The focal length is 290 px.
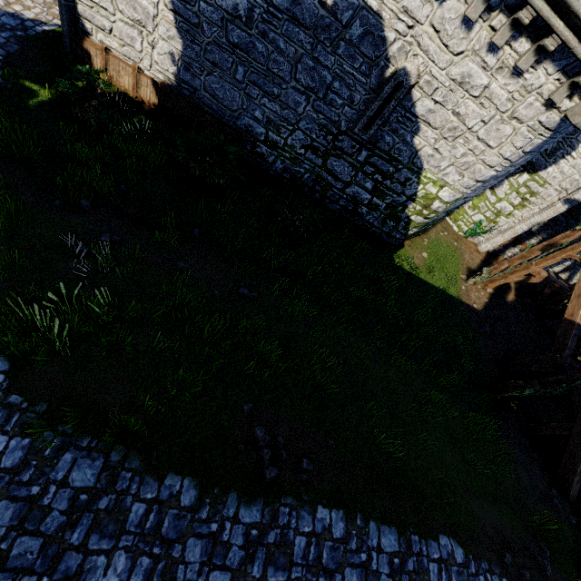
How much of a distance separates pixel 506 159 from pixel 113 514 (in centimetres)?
1415

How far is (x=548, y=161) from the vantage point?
45.7 feet

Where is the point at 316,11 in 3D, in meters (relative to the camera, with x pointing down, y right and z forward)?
(-7.53, 0.70, 7.83)

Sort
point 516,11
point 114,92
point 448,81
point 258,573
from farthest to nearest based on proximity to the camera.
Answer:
point 114,92 > point 448,81 > point 516,11 > point 258,573

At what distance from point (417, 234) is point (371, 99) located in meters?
7.72

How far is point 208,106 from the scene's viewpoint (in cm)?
1052

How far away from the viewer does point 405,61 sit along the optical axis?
8.33m

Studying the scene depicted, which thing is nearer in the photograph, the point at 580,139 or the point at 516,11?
the point at 516,11

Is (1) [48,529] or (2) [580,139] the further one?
(2) [580,139]

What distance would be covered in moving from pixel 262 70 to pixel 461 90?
6.09m

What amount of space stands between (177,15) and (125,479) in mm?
11801

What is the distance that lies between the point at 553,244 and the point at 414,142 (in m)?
8.65

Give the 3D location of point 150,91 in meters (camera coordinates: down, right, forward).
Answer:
(-7.06, -4.97, 10.30)

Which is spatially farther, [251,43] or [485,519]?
[251,43]

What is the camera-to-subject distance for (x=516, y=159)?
33.2 feet

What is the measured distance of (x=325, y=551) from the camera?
5180 mm

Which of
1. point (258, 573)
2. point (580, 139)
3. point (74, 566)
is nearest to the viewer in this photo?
point (74, 566)

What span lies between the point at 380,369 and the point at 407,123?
27.4ft

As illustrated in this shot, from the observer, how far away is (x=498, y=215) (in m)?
16.4

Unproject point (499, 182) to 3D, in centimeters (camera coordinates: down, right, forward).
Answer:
(-582, 1123, 1559)

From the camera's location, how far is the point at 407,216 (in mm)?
12789

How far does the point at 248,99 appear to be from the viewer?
32.9ft

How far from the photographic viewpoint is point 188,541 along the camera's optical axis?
468 cm
